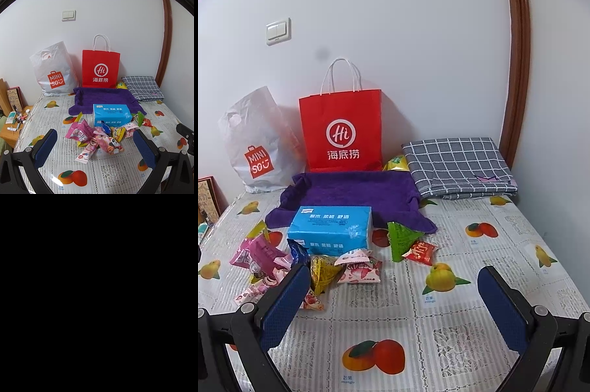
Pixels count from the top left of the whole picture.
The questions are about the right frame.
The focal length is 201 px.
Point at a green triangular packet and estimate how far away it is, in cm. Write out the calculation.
Position in the image: (401, 240)
Opposite edges: (394, 261), (406, 227)
Span in pixels = sqrt((406 - 394)^2 + (261 - 227)^2) = 36 px
Physical span: about 6.6 cm
Distance from the camera = focal length * physical span / span in pixels = 201 * 6.6 / 36 = 36.8 cm
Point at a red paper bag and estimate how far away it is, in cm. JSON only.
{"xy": [343, 130], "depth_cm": 51.2}
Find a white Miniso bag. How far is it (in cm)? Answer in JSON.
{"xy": [259, 147], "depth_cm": 46.6}
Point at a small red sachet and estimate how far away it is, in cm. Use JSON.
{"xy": [421, 251], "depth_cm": 34.7}
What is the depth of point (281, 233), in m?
0.407
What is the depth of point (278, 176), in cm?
53.5
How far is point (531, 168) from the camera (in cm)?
56.4
